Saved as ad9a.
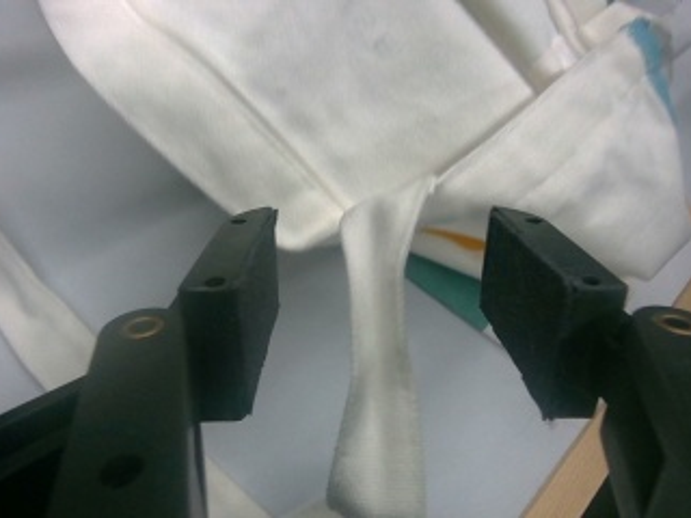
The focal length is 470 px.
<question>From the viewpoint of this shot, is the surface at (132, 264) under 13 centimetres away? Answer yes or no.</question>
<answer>no</answer>
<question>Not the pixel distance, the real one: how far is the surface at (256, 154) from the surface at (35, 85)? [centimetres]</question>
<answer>16.6</answer>
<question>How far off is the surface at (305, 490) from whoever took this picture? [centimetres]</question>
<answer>17.6</answer>
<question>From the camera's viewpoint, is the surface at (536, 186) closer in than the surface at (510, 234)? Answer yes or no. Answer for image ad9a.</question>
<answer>no</answer>
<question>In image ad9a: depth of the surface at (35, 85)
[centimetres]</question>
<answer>23.6</answer>
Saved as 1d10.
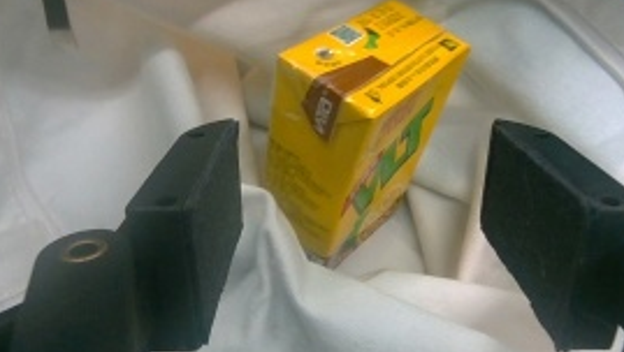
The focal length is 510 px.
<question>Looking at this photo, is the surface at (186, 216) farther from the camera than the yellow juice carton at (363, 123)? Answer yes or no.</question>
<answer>no</answer>
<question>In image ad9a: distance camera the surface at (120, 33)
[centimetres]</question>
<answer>14.1</answer>
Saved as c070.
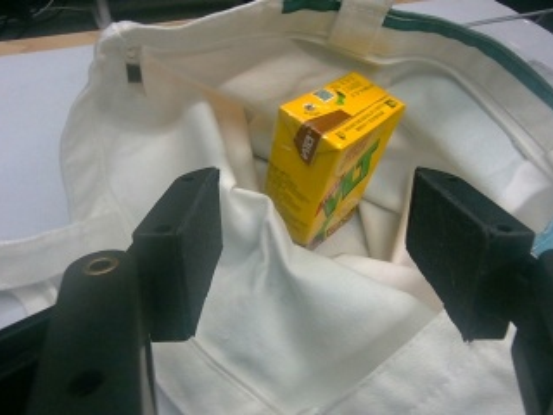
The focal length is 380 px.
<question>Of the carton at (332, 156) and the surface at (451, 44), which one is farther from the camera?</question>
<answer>surface at (451, 44)</answer>
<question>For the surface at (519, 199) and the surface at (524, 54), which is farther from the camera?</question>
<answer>surface at (524, 54)</answer>
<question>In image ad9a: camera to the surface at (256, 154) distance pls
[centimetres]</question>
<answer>14.6</answer>
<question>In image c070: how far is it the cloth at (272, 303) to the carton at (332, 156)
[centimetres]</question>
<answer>8.0</answer>
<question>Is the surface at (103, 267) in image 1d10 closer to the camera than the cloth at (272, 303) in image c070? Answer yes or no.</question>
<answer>yes</answer>
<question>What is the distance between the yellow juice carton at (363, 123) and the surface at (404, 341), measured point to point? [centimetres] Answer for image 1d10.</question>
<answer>7.0</answer>
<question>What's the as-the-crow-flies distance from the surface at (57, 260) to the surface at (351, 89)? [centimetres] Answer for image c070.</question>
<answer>18.3</answer>
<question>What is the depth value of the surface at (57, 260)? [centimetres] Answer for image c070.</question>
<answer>20.1</answer>
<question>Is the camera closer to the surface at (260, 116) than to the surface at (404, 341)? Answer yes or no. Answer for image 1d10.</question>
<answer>no</answer>
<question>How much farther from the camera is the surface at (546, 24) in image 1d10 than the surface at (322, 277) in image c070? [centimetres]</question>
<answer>3.1</answer>
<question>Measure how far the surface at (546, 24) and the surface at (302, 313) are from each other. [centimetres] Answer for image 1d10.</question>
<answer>16.4</answer>
